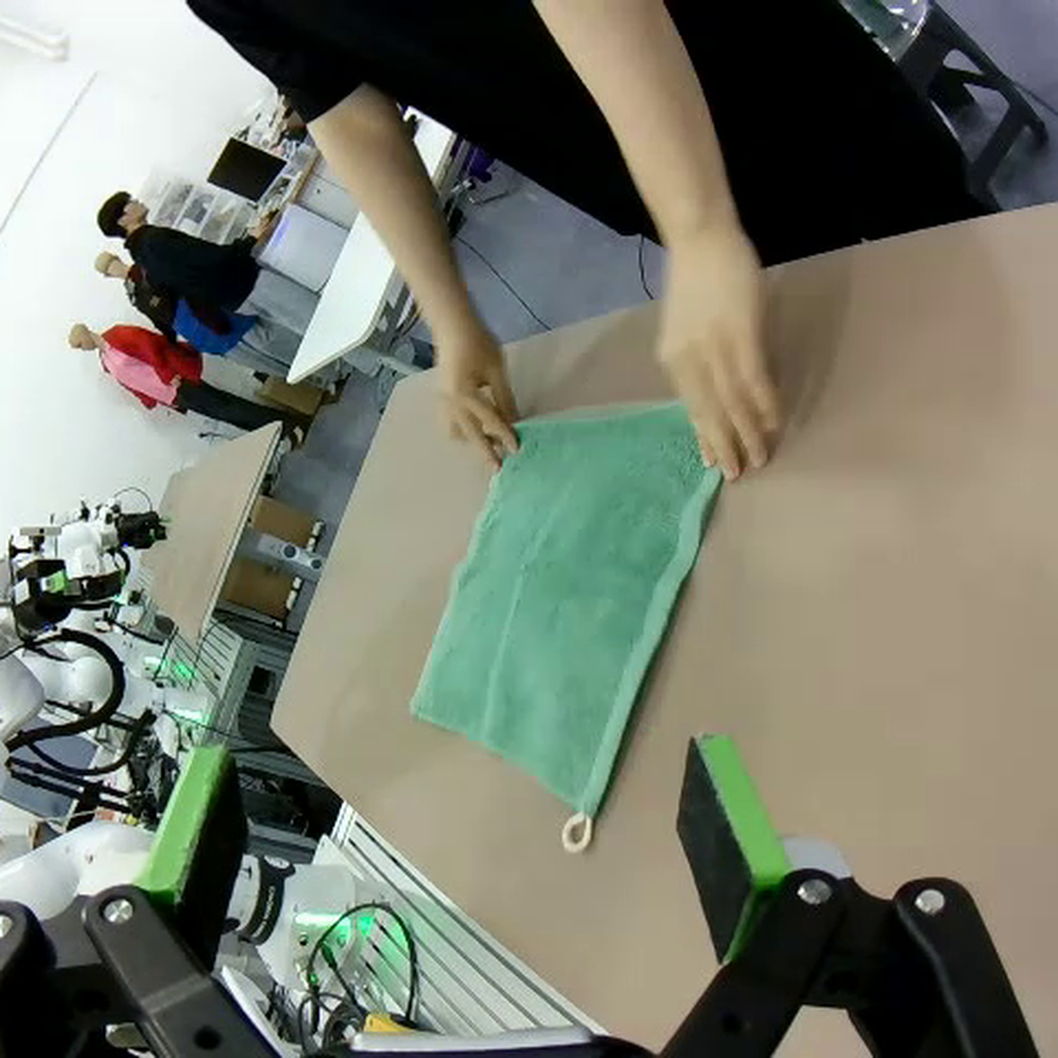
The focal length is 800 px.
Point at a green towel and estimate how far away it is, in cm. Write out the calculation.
Position in the image: (587, 538)
Edge pixels: (504, 756), (634, 410)
Size in the image = sqrt((634 - 504)^2 + (756 - 410)^2) = 370 px
Real size: about 33.1 cm
Depth = focal length * real size / size in the image = 800 * 33.1 / 370 = 71.6 cm
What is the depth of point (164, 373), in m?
4.79
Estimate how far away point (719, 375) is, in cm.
52.6
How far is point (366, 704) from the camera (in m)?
0.95
